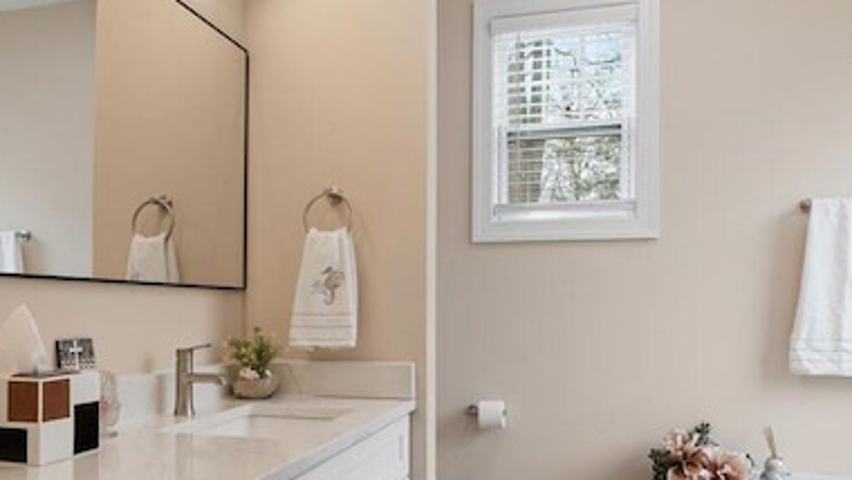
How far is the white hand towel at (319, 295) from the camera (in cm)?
191.5
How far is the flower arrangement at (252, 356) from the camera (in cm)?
191.7
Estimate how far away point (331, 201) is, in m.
2.01
